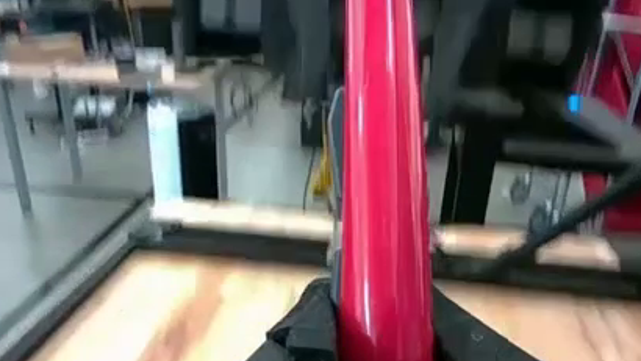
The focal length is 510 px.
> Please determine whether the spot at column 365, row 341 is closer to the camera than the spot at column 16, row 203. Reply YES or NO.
YES
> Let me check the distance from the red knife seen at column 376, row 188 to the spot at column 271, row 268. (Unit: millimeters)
648mm
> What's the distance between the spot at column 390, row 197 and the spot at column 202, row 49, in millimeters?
192mm
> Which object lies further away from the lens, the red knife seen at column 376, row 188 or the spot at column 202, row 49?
the spot at column 202, row 49
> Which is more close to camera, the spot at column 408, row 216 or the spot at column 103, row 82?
the spot at column 408, row 216
